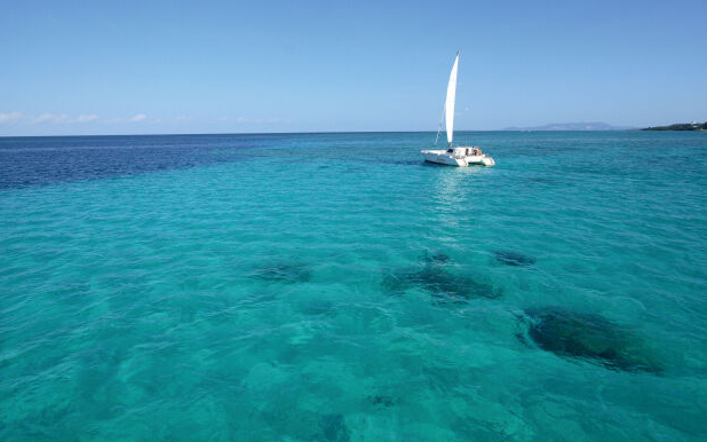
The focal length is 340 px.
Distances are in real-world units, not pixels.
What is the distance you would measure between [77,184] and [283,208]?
76.3 ft

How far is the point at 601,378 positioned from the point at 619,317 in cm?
287

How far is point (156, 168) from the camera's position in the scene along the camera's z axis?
45.4 m

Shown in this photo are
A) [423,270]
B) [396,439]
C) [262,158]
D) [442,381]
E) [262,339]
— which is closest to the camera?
[396,439]

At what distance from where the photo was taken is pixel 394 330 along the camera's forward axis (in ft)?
27.9

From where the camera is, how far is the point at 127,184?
1243 inches

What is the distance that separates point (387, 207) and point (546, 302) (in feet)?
41.2

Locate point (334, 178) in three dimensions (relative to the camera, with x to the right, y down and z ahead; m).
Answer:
(-1.95, -4.44, 35.18)

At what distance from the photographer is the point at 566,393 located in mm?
6462

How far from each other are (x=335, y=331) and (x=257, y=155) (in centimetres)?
6606

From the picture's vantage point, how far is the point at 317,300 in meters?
9.96

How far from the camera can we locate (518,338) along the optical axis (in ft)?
26.7

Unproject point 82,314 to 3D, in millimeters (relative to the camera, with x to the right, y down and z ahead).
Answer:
(-7354, 2535, 9284)

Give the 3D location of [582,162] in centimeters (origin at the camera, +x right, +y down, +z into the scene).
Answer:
(3146, -808, 4652)

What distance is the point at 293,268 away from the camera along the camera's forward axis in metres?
12.1

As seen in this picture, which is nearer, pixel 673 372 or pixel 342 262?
pixel 673 372

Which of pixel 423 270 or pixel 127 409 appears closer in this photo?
pixel 127 409

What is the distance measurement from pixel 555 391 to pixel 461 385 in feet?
5.72

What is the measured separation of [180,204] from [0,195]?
16.3 m

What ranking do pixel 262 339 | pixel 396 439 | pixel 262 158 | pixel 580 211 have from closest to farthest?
pixel 396 439 < pixel 262 339 < pixel 580 211 < pixel 262 158

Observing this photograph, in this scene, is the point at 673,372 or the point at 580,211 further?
the point at 580,211

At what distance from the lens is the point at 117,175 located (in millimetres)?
38419

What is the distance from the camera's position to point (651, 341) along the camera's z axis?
7829 mm
